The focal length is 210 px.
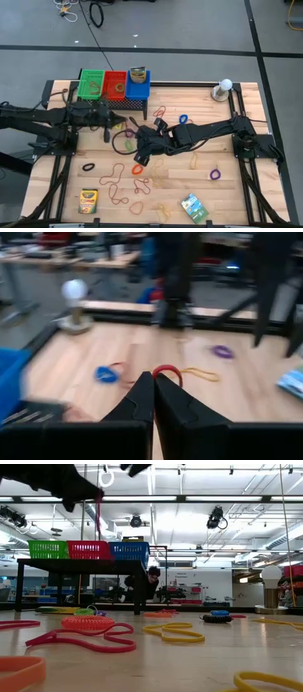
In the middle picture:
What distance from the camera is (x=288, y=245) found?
0.159 meters

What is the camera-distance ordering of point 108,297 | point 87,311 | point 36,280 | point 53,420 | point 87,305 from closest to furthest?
point 53,420 < point 87,311 < point 87,305 < point 108,297 < point 36,280

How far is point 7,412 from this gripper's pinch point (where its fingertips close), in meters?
0.197

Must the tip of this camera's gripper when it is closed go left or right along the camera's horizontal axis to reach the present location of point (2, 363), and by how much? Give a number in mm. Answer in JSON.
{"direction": "left", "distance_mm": 177}

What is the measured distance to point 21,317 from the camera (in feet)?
8.257

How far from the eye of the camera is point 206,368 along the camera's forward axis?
20.64 inches

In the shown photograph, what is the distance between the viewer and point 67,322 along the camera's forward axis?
2.104 feet

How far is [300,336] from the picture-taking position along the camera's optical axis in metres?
0.153

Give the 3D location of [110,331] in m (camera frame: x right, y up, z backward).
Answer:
(-0.133, 0.046, -0.653)

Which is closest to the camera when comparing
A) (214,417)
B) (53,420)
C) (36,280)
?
(214,417)

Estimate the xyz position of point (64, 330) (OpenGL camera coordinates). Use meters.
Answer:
(-0.285, 0.050, -0.644)

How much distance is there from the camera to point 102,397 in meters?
0.426

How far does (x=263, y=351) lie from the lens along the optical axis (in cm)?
60.5

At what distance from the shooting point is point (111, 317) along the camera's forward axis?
27.81 inches

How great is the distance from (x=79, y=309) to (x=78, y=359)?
180 mm

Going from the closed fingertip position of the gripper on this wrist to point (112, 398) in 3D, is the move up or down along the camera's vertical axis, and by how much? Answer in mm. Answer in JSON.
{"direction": "down", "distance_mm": 90}

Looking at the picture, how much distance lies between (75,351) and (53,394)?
162 mm

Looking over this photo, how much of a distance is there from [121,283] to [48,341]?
114.54 inches

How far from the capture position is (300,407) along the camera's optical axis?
43.8 centimetres

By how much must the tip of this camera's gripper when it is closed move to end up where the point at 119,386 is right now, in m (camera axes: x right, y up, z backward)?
(-0.074, -0.070, -0.346)

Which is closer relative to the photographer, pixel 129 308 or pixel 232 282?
pixel 129 308

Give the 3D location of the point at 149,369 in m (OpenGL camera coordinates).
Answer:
(-0.007, -0.059, -0.509)

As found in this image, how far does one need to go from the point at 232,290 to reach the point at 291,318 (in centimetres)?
325.1

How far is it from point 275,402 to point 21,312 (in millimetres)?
2971

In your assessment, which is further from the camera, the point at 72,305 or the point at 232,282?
the point at 232,282

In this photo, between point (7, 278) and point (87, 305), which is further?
point (7, 278)

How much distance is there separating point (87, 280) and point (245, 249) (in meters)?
3.355
